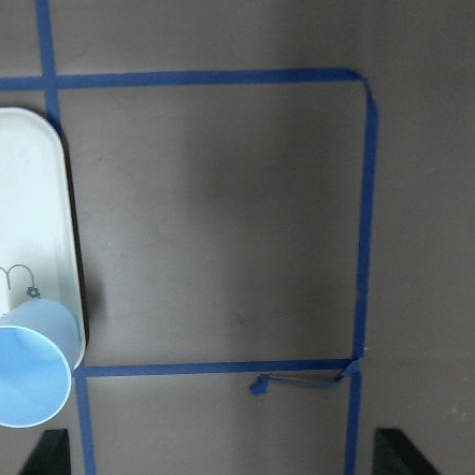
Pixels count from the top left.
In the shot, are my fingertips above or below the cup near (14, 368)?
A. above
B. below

B

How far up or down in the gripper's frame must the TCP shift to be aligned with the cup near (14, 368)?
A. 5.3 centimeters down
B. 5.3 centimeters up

A

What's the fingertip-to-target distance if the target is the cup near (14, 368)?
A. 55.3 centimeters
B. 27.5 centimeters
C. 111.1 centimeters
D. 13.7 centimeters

B

